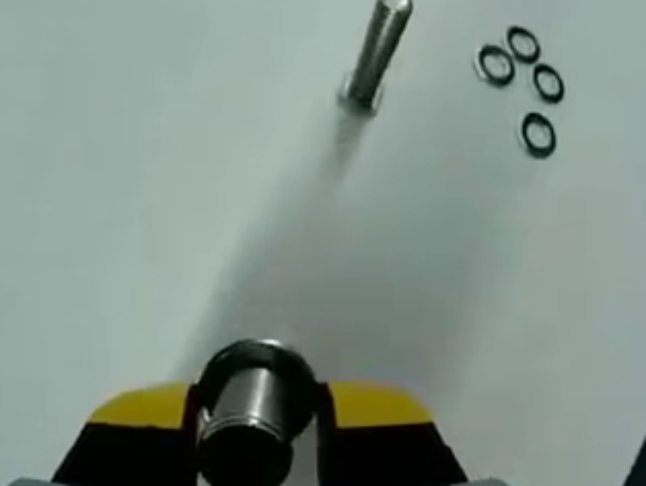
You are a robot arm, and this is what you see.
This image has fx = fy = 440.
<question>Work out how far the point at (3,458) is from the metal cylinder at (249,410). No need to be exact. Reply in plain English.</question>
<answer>The actual distance between the point at (3,458) and the metal cylinder at (249,410) is close to 0.14m.</answer>
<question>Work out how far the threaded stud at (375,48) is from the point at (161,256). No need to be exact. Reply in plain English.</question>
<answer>The actual distance between the threaded stud at (375,48) and the point at (161,256) is close to 0.10m.</answer>
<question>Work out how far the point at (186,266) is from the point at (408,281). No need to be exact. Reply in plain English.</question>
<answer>The actual distance between the point at (186,266) and the point at (408,281) is close to 0.08m.</answer>
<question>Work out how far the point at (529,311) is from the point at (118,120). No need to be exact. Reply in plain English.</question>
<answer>The actual distance between the point at (529,311) and the point at (118,120) is close to 0.18m.</answer>
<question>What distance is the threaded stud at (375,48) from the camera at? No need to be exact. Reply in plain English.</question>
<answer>In this image, the depth of the threaded stud at (375,48) is roughly 0.12m.</answer>
